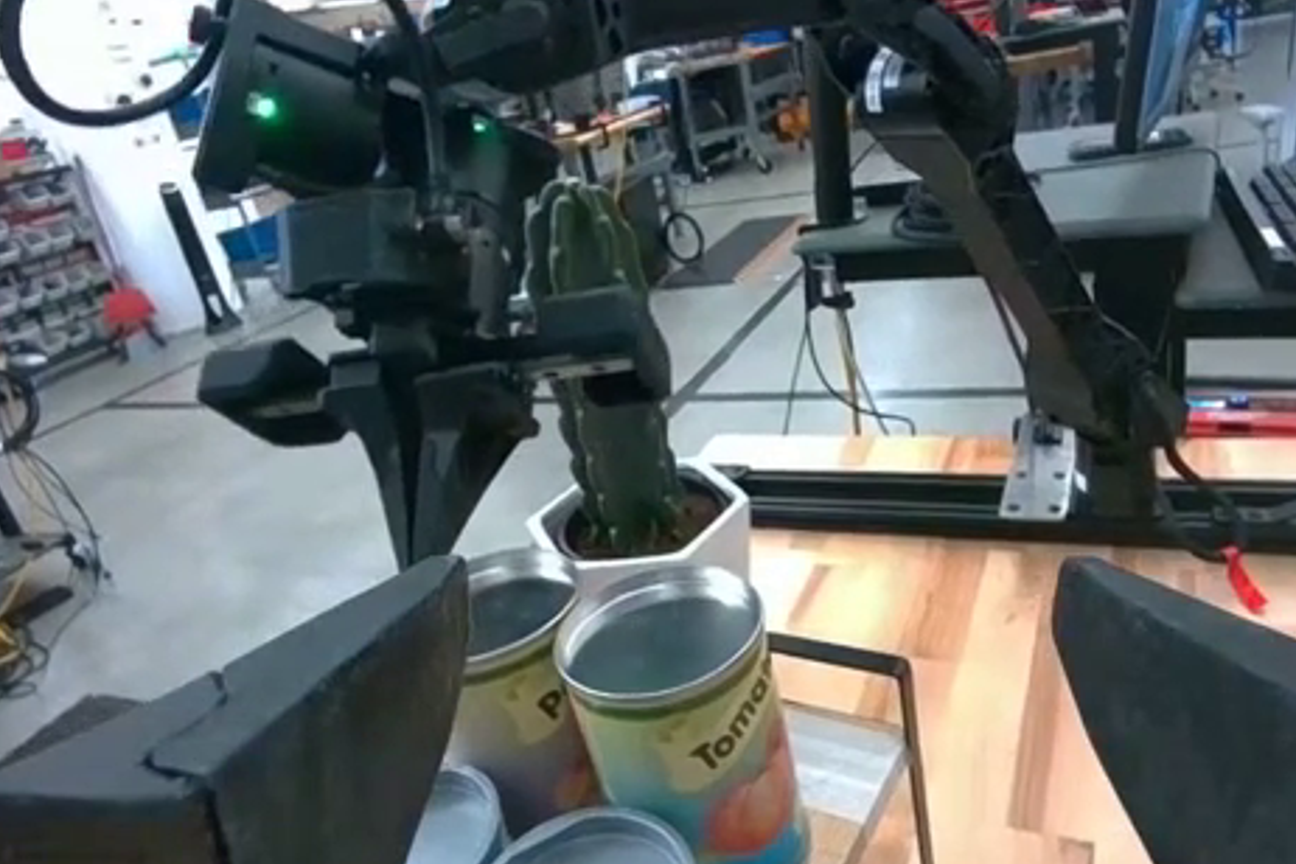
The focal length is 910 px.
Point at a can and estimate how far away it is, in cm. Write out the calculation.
Pixel: (660, 640)
Opposite edges: (598, 777), (782, 716)
Size in the image = sqrt((782 - 598)^2 + (777 - 716)^2) = 194 px
Actual size ≈ 5.9 cm
Depth = focal length * actual size / size in the image = 910 * 5.9 / 194 = 27.7 cm
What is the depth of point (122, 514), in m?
3.496
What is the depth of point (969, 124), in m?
0.497
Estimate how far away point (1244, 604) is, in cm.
59.9
